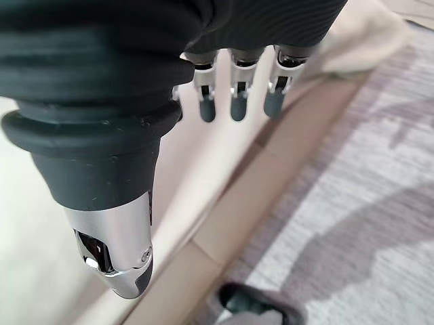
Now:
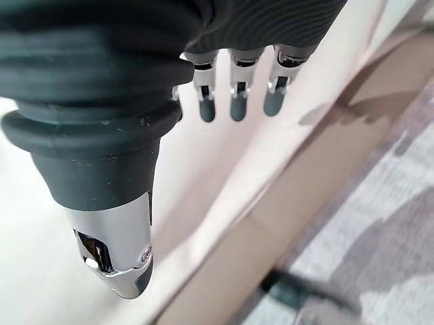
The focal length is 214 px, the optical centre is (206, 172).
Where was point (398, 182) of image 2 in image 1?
[334, 198]
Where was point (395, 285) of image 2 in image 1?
[335, 292]
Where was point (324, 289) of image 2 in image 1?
[276, 299]
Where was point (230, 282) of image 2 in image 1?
[176, 304]
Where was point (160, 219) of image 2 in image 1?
hidden
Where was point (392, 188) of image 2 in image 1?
[330, 204]
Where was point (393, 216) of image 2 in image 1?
[331, 229]
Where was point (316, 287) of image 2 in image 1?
[269, 297]
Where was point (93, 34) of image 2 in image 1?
on the gripper
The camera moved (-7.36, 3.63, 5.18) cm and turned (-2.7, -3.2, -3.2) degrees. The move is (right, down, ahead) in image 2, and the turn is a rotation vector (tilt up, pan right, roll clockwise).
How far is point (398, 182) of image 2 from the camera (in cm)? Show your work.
Match in image 1: (334, 198)
Lens distortion: small
Without the rotation = (334, 198) rotated by (2.7, 3.2, 3.2) degrees = (349, 196)
Parallax in x = 349 − 398 = -49 px
Pixels from centre = 349 − 206 = 143 px
Depth = (focal length × move right − pixels from centre × move ahead) / parallax = (214 × (-7.36) − 143 × 5.18) / (-49) = (-1575.04 − 740.74) / (-49) = -2315.78 / (-49) = 47.3 cm
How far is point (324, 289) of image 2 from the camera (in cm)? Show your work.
Match in image 1: (276, 299)
Lens distortion: small
Without the rotation = (276, 299) rotated by (2.7, 3.2, 3.2) degrees = (280, 292)
Parallax in x = 280 − 324 = -44 px
Pixels from centre = 280 − 206 = 74 px
Depth = (focal length × move right − pixels from centre × move ahead) / parallax = (214 × (-7.36) − 74 × 5.18) / (-44) = (-1575.04 − 383.32) / (-44) = -1958.36 / (-44) = 44.5 cm
